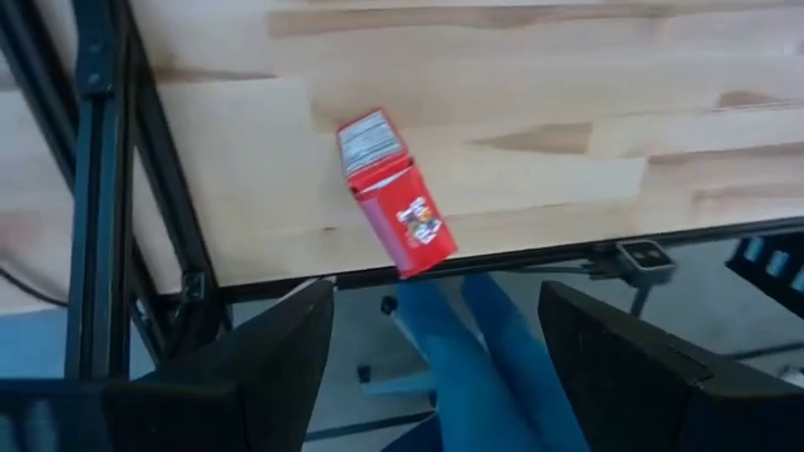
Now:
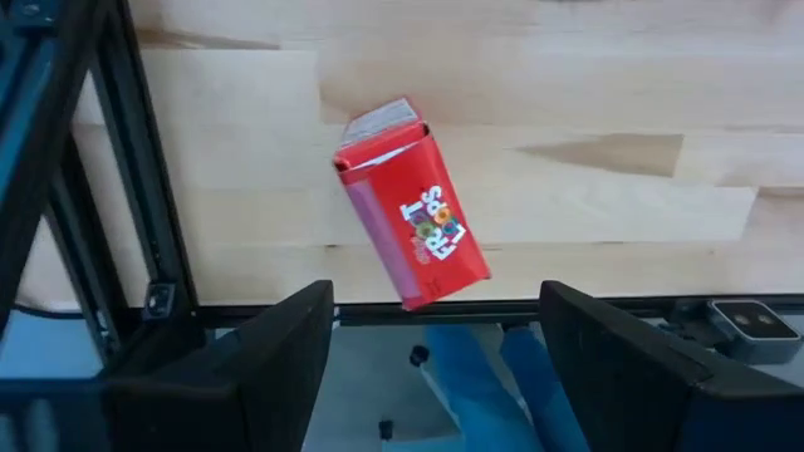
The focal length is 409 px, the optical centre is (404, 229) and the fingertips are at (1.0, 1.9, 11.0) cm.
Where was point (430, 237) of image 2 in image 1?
[418, 230]
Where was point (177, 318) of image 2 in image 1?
[209, 298]
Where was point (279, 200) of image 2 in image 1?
[284, 196]
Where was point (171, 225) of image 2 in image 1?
[195, 226]
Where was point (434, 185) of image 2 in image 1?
[418, 197]
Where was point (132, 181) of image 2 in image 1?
[163, 196]
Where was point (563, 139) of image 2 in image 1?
[503, 132]
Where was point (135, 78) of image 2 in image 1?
[159, 114]
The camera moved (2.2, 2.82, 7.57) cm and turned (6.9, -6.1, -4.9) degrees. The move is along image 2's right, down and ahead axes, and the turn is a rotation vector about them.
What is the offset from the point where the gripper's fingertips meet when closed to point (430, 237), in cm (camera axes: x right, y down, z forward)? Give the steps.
Same point in image 1: (418, 230)
Lens distortion: small
Corrected for the turn = (418, 230) rotated by (-6.9, 6.1, 4.9) degrees = (460, 283)
Disparity in y = 283 − 237 = 46 px
Pixels from centre = 283 − 229 = 54 px
Depth = (focal length × move down − pixels from centre × move ahead) / disparity = (409 × 2.82 − 54 × 7.57) / 46 = (1153.38 − 408.78) / 46 = 744.6 / 46 = 16.2 cm
Right of the camera = (x − centre x) × depth / focal length = (430 − 404) × 16.2 / 409 = 1.0 cm
Down from the camera = (y − centre y) × depth / focal length = (237 − 229) × 16.2 / 409 = 0.3 cm
From the fingertips = (right, down, depth) − fingertips = (1.0, 0.3, 16.2) − (1.0, 1.9, 11.0) = (0.0, -1.6, 5.2) cm
Between the fingers? no
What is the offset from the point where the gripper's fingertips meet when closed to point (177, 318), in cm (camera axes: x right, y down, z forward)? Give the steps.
Same point in image 1: (209, 298)
Lens distortion: small
Corrected for the turn = (209, 298) rotated by (-6.9, 6.1, 4.9) degrees = (249, 331)
Disparity in x = 249 − 177 = 72 px
Pixels from centre = 249 − 404 = -155 px
Depth = (focal length × move right − pixels from centre × move ahead) / disparity = (409 × 2.2 − (-155) × 7.57) / 72 = (899.8 − (-1173.35)) / 72 = 2073.15 / 72 = 28.8 cm
Right of the camera ≈ -16.2 cm
Down from the camera ≈ 6.3 cm
From the fingertips = (right, down, depth) − fingertips = (-16.2, 6.3, 28.8) − (1.0, 1.9, 11.0) = (-17.2, 4.4, 17.8) cm
Between the fingers? no
